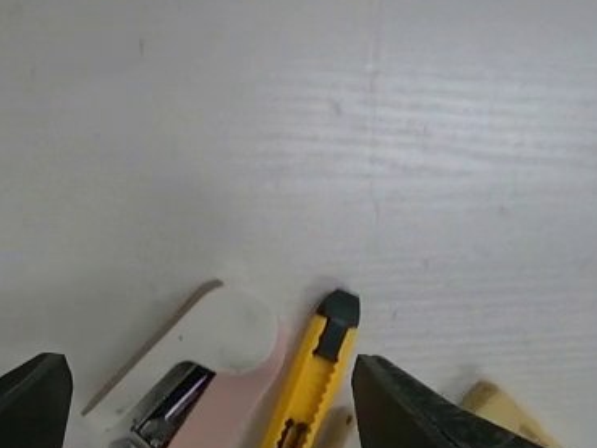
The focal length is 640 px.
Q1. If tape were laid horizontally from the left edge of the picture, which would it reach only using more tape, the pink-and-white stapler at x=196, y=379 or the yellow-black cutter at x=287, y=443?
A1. The yellow-black cutter.

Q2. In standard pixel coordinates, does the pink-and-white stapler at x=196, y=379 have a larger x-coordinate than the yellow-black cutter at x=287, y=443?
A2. No.

